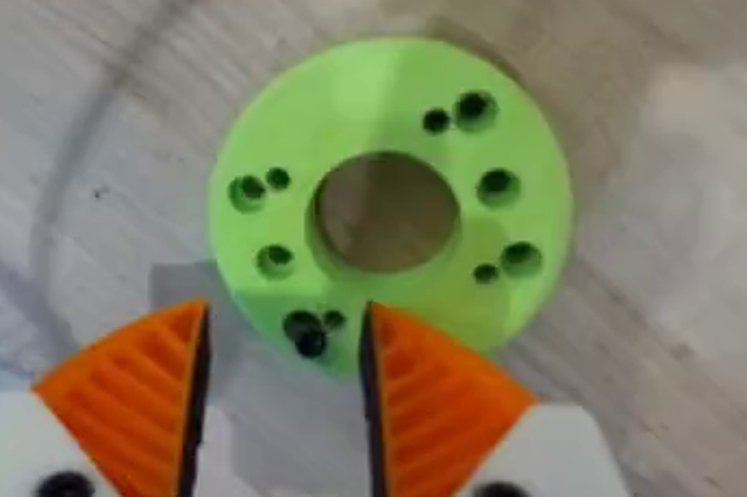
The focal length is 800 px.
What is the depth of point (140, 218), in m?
0.227
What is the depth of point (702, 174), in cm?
19.6
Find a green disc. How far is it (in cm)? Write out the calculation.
Position in the image: (409, 96)
Edge pixels: (212, 229), (568, 173)
Span in pixels = sqrt((568 - 212)^2 + (229 - 173)^2) = 360 px
Physical span: about 8.6 cm
Depth = focal length * physical span / span in pixels = 800 * 8.6 / 360 = 19.1 cm
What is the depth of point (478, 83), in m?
0.180
